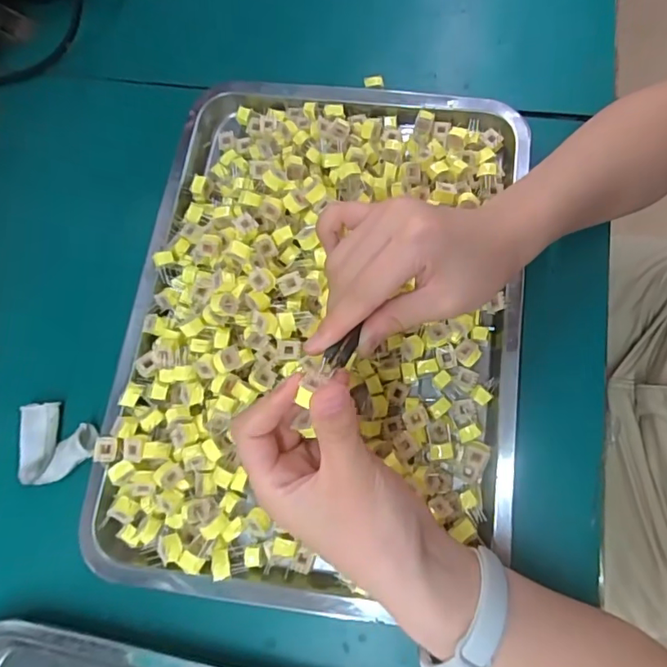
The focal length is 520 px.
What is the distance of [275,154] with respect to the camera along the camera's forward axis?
0.420m

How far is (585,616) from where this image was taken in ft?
1.015

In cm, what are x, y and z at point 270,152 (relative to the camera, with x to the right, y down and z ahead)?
(-4.9, -14.9, 42.1)

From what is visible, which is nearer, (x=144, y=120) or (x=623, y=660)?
(x=623, y=660)

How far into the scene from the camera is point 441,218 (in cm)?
26.2

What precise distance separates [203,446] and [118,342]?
1.407 feet

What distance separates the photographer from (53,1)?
530 millimetres

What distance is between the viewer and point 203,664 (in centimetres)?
36.5

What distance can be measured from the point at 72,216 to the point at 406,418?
0.545 meters

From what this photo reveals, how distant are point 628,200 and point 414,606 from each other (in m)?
0.300

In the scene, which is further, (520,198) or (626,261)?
(626,261)

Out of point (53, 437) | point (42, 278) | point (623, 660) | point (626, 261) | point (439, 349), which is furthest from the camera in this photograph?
point (42, 278)

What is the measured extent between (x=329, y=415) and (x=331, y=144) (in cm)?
24.8

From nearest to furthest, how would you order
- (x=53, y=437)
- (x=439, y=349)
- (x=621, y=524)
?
(x=439, y=349), (x=53, y=437), (x=621, y=524)

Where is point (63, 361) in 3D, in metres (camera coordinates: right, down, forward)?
(-0.344, 0.031, 0.745)

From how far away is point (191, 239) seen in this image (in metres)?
0.422

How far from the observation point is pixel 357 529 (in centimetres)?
26.5

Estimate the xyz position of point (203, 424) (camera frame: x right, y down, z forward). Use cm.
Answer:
(-8.7, 6.2, 39.2)

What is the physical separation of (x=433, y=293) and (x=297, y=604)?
22.1cm

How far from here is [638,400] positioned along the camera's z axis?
46.4cm

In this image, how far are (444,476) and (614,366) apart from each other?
10.93 inches

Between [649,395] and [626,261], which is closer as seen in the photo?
[649,395]

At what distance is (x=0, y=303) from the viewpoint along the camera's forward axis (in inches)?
27.99
